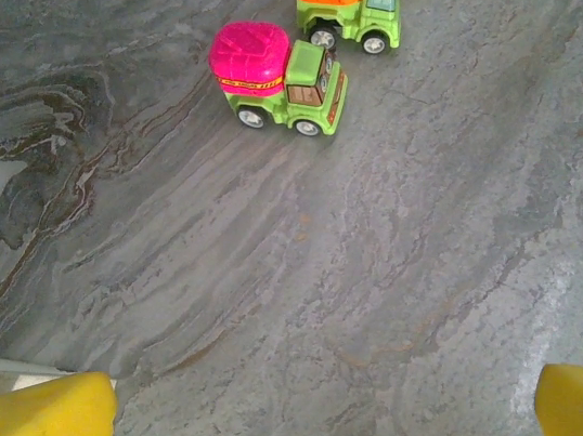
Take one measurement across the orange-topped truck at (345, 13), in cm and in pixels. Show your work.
True size ≈ 4.3 cm
Opposite edges: (297, 13), (399, 13)
Size in the image = 399 - 297 = 102 px
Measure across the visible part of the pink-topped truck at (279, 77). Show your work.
True size ≈ 5.4 cm
Opposite edges: (212, 68), (346, 87)
Size in the image = √((346 - 212)² + (87 - 68)²) = 135 px
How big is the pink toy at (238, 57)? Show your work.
True size ≈ 2.9 cm
Opposite edges: (209, 55), (287, 61)
Size in the image = √((287 - 209)² + (61 - 55)²) = 78 px
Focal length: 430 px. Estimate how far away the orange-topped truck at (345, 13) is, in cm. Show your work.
Distance from the camera = focal length × true size / size in the image = 430 × 4.3 / 102 = 18.1 cm
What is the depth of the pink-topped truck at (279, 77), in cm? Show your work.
Distance from the camera = focal length × true size / size in the image = 430 × 5.4 / 135 = 17.2 cm
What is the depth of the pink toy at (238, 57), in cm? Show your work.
Distance from the camera = focal length × true size / size in the image = 430 × 2.9 / 78 = 16.0 cm
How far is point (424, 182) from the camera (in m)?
0.171
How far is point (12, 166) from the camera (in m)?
0.174
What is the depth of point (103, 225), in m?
0.165
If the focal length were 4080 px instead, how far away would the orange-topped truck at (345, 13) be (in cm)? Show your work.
Distance from the camera = focal length × true size / size in the image = 4080 × 4.3 / 102 = 172.0 cm
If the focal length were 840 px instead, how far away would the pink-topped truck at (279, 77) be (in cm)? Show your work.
Distance from the camera = focal length × true size / size in the image = 840 × 5.4 / 135 = 33.6 cm
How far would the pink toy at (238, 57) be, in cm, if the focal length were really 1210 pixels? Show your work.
Distance from the camera = focal length × true size / size in the image = 1210 × 2.9 / 78 = 45.0 cm
